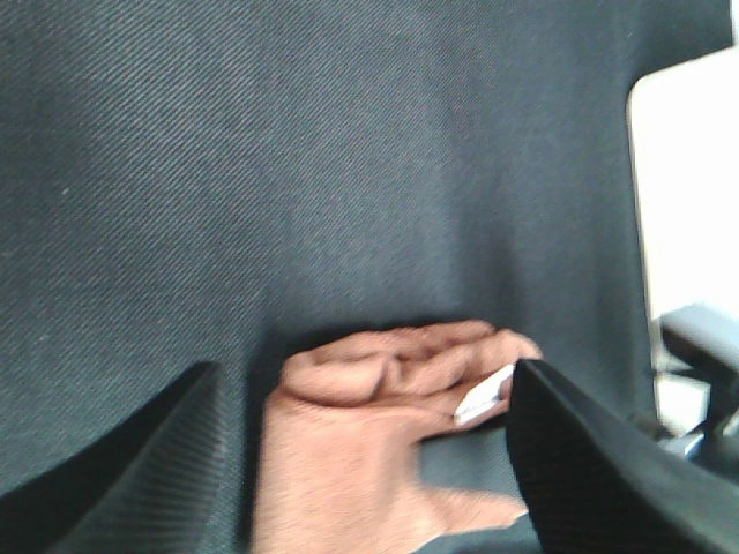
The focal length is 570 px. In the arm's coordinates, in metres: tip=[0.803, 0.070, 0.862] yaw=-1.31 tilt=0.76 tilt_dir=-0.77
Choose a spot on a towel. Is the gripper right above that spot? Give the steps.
Towel: at (346, 472)
Spot straight below the gripper: (152, 333)
Error right in the image: about 0.057 m
Error up in the image: about -0.053 m
Image right, in the arm's axes = (cos(yaw), sin(yaw)) = (cos(-1.31), sin(-1.31)) = (0.258, -0.966)
Image up, in the arm's axes = (-sin(yaw), cos(yaw)) = (0.966, 0.258)
Move = error right * image right + error up * image up = 0.057 * (0.258, -0.966) + (-0.053) * (0.966, 0.258) = (-0.036, -0.069) m
Target = tip + move = (0.803, 0.070) + (-0.036, -0.069) = (0.767, 0.001) m
Distance to move = sqrt((-0.036)^2 + (-0.069)^2) = 0.078 m
Lined up (within 0.02 m)? 0.078 >= 0.02, so no
